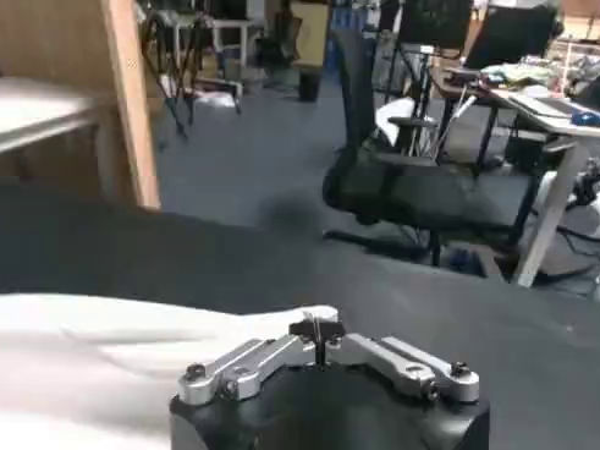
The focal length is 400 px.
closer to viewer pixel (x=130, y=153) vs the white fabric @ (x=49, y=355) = The white fabric @ (x=49, y=355)
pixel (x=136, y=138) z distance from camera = 105.4 centimetres
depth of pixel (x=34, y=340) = 28.6 centimetres
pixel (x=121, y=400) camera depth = 26.3 centimetres
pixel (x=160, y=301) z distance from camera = 36.6 centimetres
